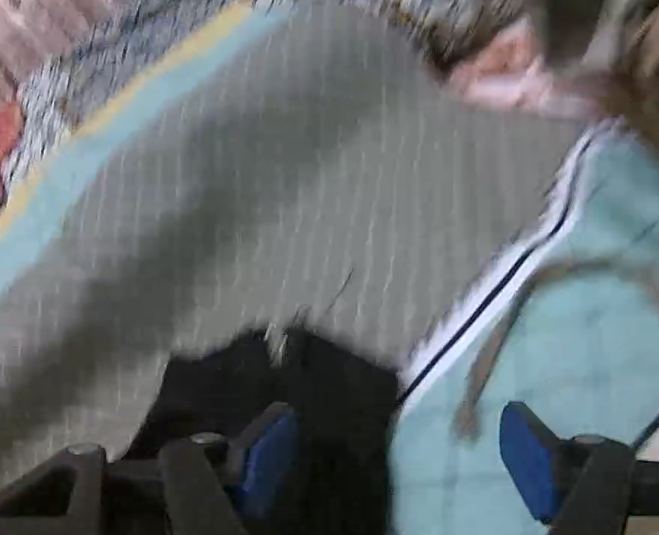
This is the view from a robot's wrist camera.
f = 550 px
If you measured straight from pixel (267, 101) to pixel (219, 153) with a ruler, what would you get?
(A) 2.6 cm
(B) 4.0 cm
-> (B) 4.0 cm
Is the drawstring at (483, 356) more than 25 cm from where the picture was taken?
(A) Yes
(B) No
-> (B) No
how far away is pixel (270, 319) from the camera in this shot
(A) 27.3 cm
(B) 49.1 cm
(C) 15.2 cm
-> (A) 27.3 cm
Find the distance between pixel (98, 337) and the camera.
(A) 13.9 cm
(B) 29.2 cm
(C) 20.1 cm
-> (B) 29.2 cm
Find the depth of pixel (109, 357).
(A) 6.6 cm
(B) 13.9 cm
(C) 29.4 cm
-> (C) 29.4 cm
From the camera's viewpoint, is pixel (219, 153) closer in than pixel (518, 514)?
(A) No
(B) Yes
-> (A) No
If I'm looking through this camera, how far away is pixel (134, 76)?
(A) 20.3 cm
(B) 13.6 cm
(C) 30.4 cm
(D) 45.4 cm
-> (D) 45.4 cm
